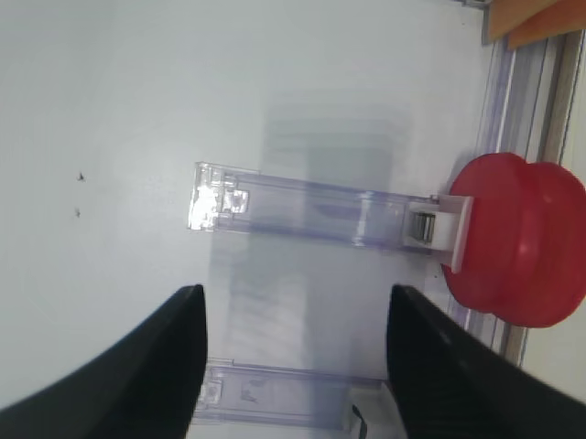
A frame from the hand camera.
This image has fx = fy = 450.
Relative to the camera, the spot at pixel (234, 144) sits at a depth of 25.9 centimetres.
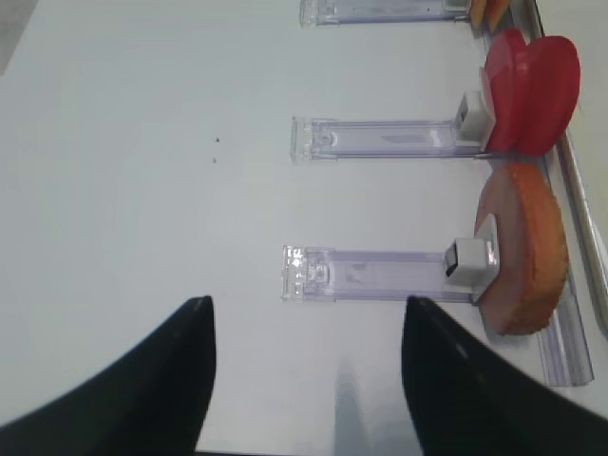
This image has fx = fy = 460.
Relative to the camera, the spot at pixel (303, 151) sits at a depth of 36.9 centimetres.
